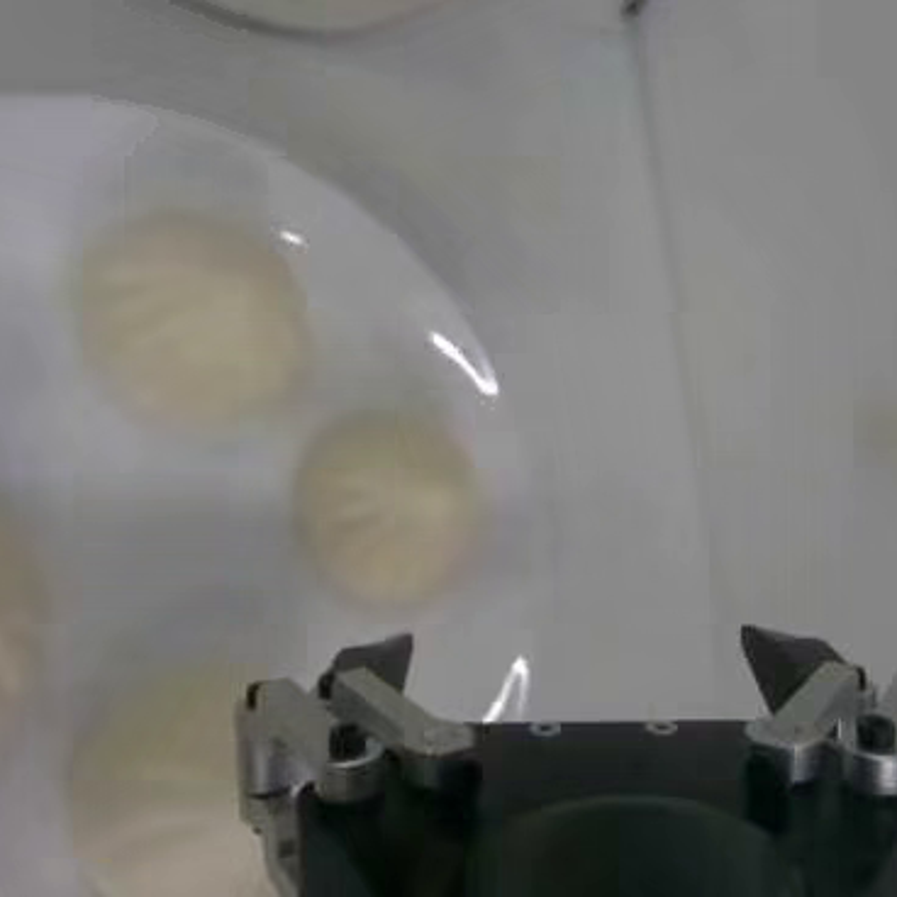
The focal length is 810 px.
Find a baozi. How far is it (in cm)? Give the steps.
Position in the image: (388, 498)
Endpoints: (386, 410), (386, 605)
Apparent size = 605 − 410 = 195 px
Actual size ≈ 8.6 cm
Distance = focal length × actual size ÷ apparent size = 810 × 8.6 ÷ 195 = 35.7 cm
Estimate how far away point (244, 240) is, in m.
0.320
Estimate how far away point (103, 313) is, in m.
0.282
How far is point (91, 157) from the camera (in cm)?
27.6
